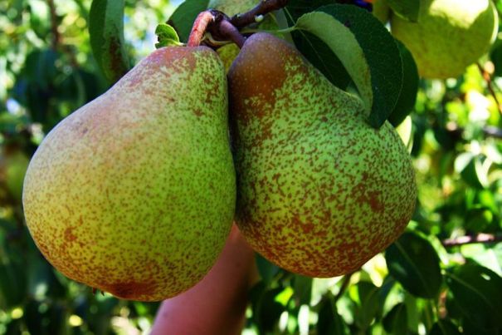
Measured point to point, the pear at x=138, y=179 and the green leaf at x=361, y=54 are 4.0 in apart.
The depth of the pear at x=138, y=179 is 14.2 in.
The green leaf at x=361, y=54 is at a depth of 15.4 in.
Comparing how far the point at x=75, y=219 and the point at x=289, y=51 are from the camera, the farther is the point at x=289, y=51.
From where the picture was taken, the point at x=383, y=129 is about 15.7 in away.
